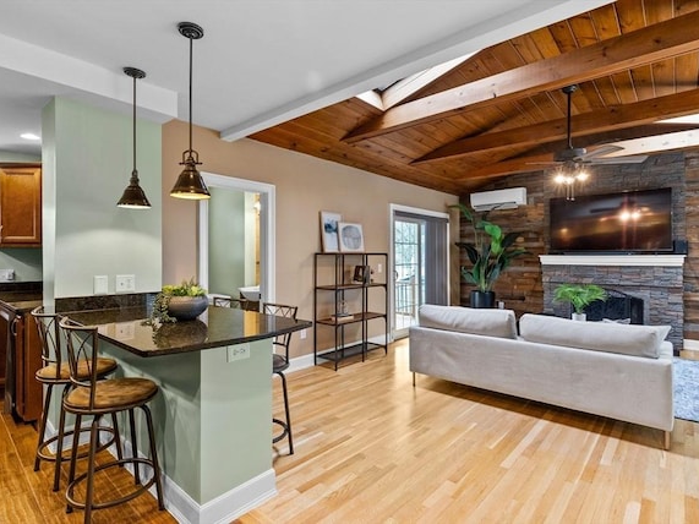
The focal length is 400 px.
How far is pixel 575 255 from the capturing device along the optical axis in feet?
20.1

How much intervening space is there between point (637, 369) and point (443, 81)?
2.90 meters

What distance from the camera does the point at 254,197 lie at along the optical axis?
5.48 meters

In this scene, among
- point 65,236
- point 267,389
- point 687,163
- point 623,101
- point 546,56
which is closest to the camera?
point 267,389

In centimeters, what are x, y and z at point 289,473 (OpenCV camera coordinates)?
(-35, 123, 234)

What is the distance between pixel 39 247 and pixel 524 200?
262 inches

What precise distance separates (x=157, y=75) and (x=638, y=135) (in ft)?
17.9

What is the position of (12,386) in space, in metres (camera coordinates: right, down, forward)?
(-2.53, 0.93, 3.00)

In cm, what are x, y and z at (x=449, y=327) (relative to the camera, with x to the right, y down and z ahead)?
(90, 58, 360)

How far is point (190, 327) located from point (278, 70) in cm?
173

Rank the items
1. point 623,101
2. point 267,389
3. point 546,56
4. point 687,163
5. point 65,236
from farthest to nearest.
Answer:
1. point 687,163
2. point 623,101
3. point 546,56
4. point 65,236
5. point 267,389

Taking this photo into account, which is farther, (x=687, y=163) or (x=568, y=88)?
(x=687, y=163)

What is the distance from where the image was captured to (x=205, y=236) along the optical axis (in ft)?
12.0

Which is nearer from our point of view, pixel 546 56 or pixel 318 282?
pixel 546 56

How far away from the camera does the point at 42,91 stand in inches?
99.0

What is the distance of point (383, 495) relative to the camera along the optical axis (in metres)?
2.14

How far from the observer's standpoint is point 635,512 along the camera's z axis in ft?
6.51

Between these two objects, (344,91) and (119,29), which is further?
(344,91)

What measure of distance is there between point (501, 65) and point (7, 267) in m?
5.01

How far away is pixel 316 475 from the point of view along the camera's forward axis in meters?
2.32

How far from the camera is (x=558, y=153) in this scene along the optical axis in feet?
12.9

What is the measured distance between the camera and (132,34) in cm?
220

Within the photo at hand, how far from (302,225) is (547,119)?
3283mm
